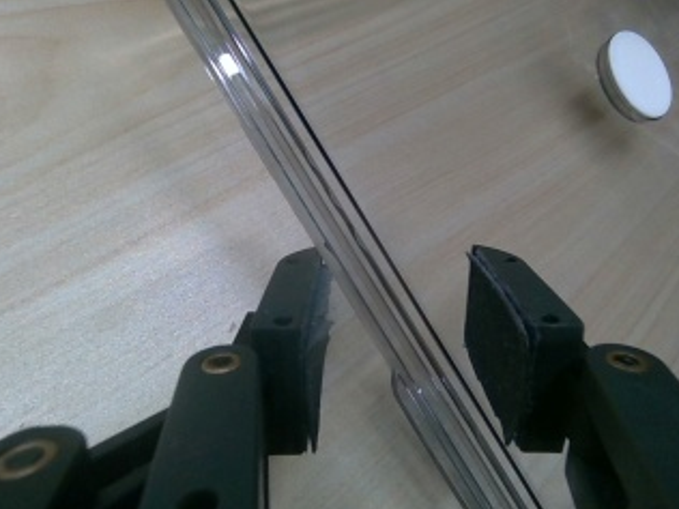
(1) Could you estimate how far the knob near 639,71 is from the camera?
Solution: Approx. 0.171 metres
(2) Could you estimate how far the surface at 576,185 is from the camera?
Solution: Approx. 0.177 metres
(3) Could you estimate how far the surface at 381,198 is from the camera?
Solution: Approx. 0.146 metres
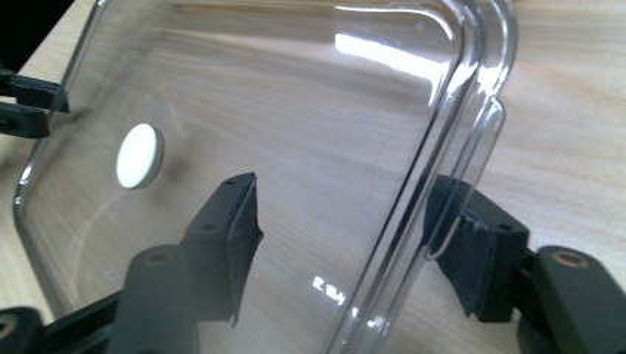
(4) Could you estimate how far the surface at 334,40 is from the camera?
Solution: Approx. 0.170 metres
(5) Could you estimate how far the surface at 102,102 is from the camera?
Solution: Approx. 0.272 metres
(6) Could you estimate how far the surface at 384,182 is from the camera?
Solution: Approx. 0.126 metres
